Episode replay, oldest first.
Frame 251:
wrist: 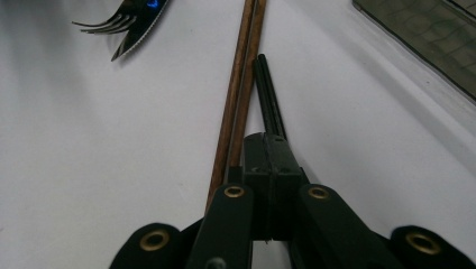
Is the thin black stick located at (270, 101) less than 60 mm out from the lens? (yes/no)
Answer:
no
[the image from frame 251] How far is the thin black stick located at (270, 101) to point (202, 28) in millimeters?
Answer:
~76 mm
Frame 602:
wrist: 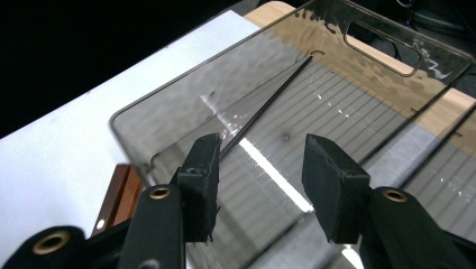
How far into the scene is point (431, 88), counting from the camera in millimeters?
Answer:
~229 mm
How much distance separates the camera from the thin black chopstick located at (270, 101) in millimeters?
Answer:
~279 mm
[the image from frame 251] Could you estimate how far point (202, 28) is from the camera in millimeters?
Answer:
~165 mm
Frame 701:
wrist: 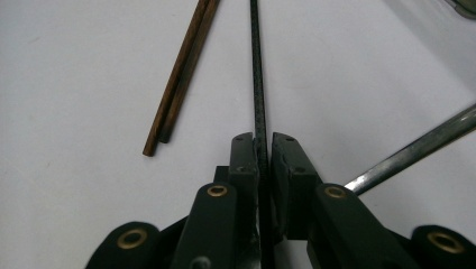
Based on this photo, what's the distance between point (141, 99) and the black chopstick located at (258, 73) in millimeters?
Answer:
~64 mm
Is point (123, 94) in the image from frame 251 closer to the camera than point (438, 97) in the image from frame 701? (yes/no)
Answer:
no
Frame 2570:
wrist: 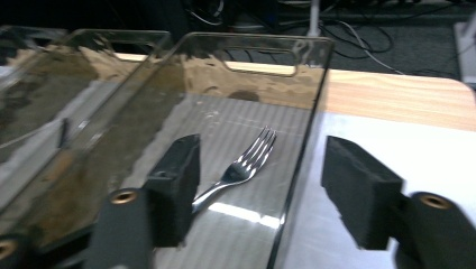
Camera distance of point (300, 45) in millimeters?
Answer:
~225 mm
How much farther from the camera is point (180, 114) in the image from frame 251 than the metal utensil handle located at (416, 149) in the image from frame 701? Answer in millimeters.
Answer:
28 mm
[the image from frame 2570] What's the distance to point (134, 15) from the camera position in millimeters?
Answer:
~1293 mm
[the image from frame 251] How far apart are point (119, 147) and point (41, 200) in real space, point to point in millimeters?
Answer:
~45 mm
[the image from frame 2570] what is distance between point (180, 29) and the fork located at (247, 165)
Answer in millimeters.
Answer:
~1276 mm
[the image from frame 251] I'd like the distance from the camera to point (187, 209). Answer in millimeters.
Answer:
~113 mm
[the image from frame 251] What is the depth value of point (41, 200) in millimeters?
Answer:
~122 mm
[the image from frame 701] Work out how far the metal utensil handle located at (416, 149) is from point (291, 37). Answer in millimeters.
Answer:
~85 mm
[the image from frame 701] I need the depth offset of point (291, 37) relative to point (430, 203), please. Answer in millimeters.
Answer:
~39 mm
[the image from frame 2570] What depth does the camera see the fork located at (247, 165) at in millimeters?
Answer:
~233 mm
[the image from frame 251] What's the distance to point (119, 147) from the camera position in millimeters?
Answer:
~131 mm
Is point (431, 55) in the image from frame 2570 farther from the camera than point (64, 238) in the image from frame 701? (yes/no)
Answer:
yes
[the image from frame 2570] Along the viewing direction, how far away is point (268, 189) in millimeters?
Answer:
~215 mm
